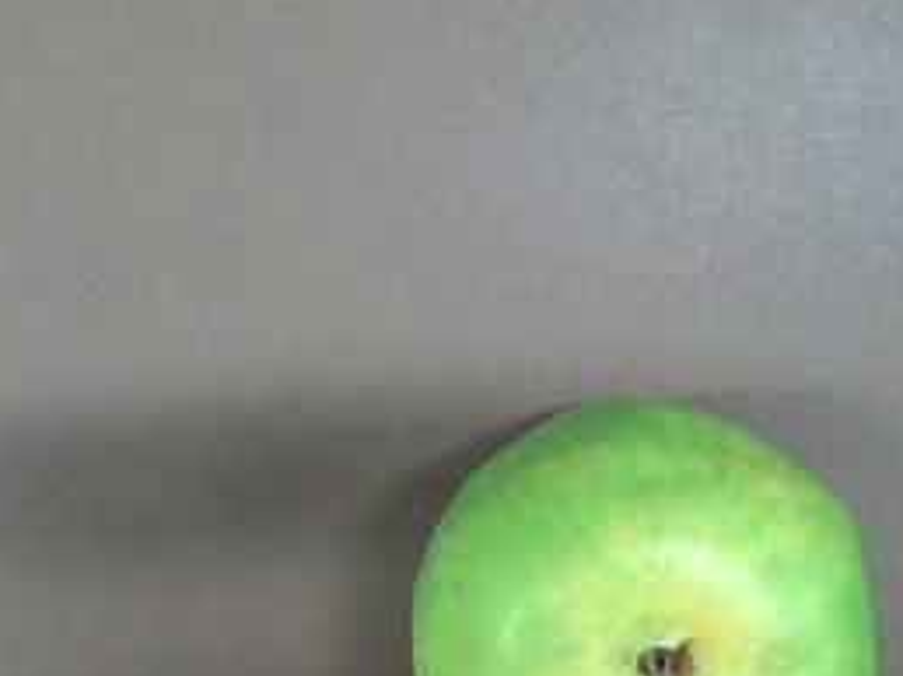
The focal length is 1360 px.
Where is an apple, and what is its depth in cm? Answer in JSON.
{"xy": [642, 642], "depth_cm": 19.9}
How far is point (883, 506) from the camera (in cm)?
25.9
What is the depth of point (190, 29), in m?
0.251
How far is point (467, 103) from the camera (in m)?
0.251
